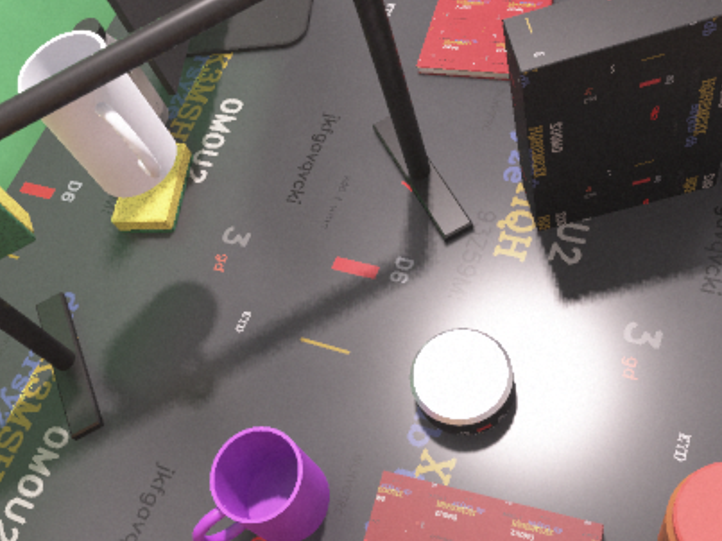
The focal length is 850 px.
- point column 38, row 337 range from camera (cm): 76.7
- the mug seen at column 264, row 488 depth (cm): 72.4
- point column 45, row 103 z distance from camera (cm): 57.5
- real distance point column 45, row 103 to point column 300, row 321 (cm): 31.7
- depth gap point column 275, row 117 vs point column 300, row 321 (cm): 12.8
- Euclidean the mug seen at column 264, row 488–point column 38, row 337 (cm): 24.8
